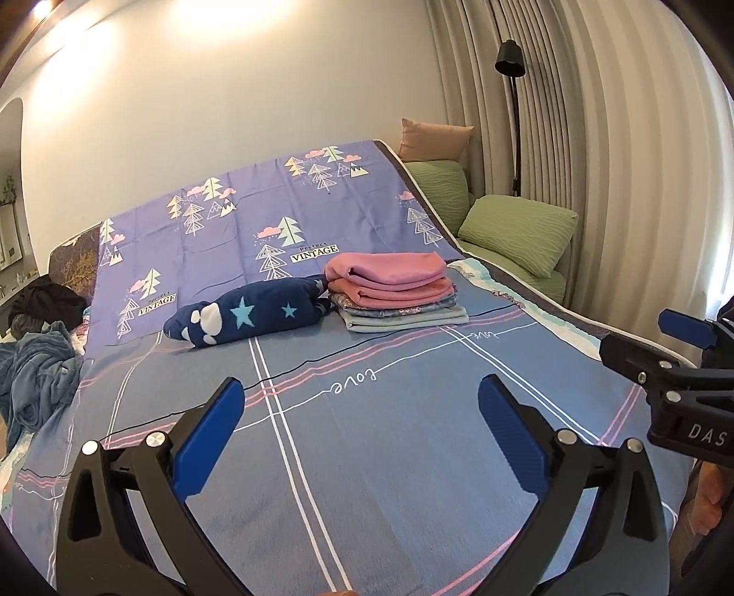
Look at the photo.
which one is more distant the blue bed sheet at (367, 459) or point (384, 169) point (384, 169)
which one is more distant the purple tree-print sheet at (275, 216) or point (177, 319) purple tree-print sheet at (275, 216)
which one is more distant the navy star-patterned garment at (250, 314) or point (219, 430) navy star-patterned garment at (250, 314)
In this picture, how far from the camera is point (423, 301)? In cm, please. 48.0
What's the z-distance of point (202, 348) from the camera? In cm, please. 50.6
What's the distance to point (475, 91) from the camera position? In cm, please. 111.5
